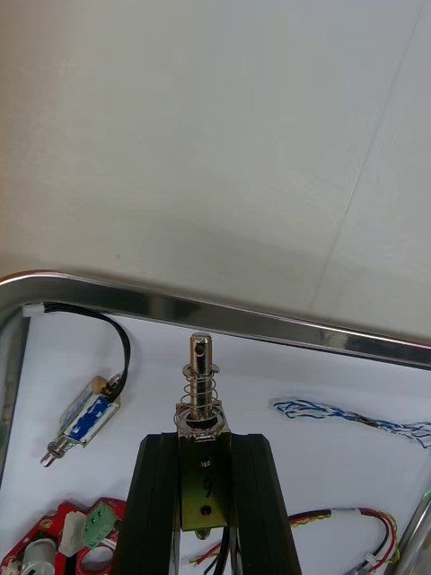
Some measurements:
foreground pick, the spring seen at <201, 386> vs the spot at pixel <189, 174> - the spring seen at <201, 386>
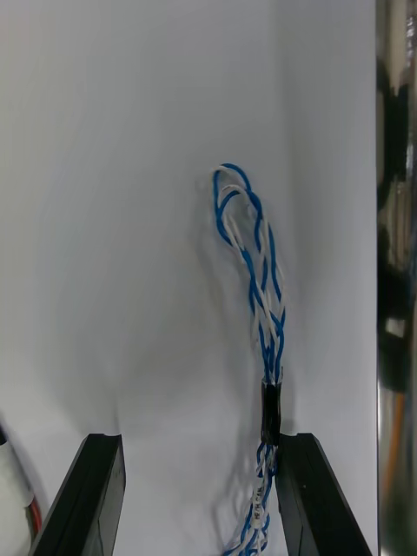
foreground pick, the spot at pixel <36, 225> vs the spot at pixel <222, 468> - the spot at pixel <36, 225>
